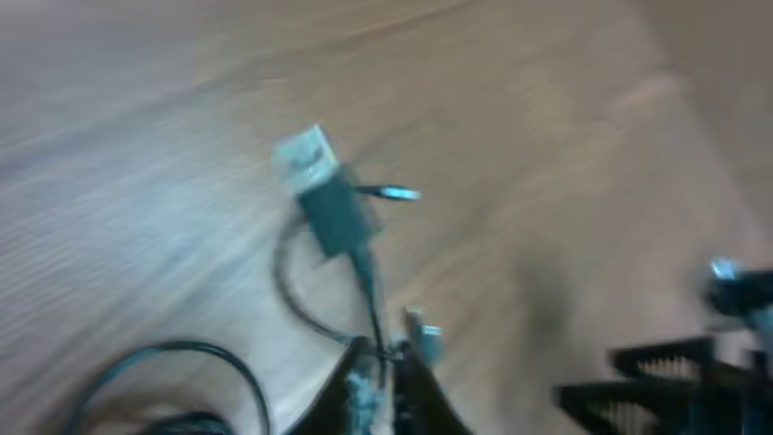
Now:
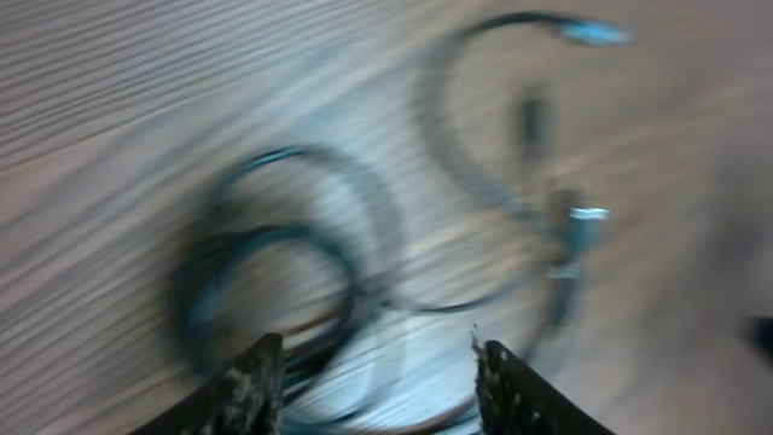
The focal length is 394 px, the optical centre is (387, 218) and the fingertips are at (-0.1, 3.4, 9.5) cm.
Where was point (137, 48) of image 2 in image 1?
out of view
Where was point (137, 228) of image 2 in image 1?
out of view
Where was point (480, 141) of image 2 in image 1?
[320, 297]
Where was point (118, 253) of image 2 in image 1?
out of view
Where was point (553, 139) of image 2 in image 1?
[390, 276]
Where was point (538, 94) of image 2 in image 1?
[371, 246]
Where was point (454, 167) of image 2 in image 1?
[312, 320]
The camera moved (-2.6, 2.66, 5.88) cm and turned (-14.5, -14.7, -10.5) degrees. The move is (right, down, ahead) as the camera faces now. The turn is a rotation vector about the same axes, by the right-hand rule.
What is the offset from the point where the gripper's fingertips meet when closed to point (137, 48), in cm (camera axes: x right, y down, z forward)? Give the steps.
In image 1: out of view, so can't triangulate
Depth by eye ~ 19.5 cm
Right of the camera ~ -12.6 cm
Down from the camera ~ -8.5 cm
Offset = (right, down, depth) - fingertips = (-12.6, -8.5, 19.5) - (-0.1, 3.4, 9.5) = (-12.5, -11.9, 10.0) cm
Between the fingers? no
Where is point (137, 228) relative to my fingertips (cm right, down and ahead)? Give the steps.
In image 1: out of view, so can't triangulate
Depth by eye ~ 20.1 cm
Right of the camera ~ -12.9 cm
Down from the camera ~ 0.6 cm
Offset = (right, down, depth) - fingertips = (-12.9, 0.6, 20.1) - (-0.1, 3.4, 9.5) = (-12.8, -2.8, 10.6) cm
Between the fingers? no
